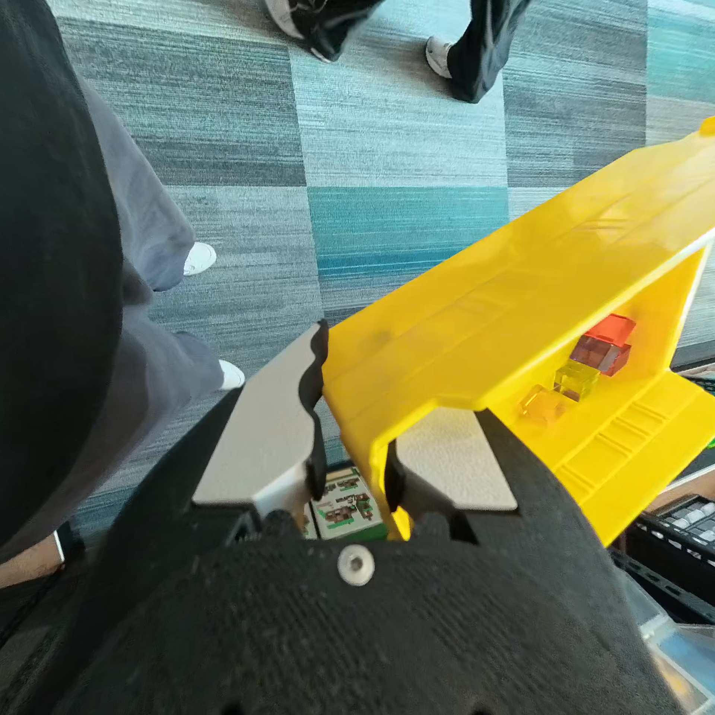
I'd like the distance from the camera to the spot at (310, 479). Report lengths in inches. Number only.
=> 2.8
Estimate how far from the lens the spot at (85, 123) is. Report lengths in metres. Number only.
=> 0.176
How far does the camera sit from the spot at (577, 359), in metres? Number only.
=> 0.278
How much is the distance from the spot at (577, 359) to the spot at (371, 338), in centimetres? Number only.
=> 24.7
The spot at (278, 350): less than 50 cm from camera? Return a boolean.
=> false
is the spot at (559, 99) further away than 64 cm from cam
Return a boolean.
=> true
